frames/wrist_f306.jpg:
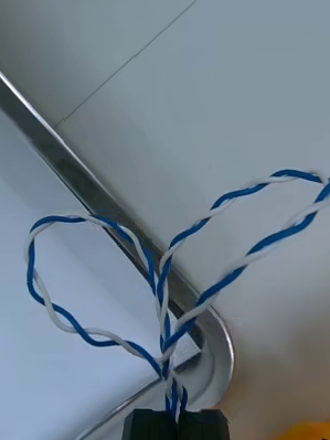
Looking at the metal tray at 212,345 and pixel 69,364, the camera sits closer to the metal tray at 212,345.
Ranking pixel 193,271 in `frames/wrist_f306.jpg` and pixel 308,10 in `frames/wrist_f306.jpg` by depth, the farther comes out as pixel 193,271 in `frames/wrist_f306.jpg`.
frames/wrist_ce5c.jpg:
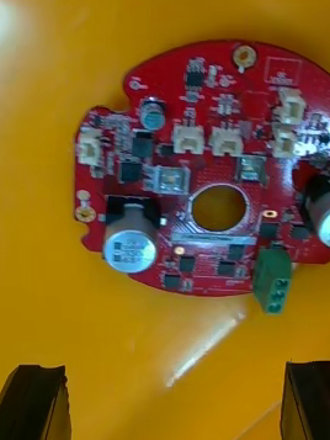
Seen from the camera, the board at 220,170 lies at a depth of 146 millimetres.
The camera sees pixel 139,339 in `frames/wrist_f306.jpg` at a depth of 245 millimetres.
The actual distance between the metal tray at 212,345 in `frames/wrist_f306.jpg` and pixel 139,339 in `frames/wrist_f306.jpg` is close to 51 millimetres.
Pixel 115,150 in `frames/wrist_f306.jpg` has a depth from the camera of 230 millimetres.
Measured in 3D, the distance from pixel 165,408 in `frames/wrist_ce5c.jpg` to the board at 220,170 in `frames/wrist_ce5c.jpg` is 106 millimetres.
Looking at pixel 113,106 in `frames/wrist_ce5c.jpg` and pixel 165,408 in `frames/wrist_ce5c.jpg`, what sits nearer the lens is pixel 113,106 in `frames/wrist_ce5c.jpg`.
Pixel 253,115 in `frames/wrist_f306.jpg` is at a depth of 218 millimetres.
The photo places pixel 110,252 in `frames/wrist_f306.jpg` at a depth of 238 millimetres.
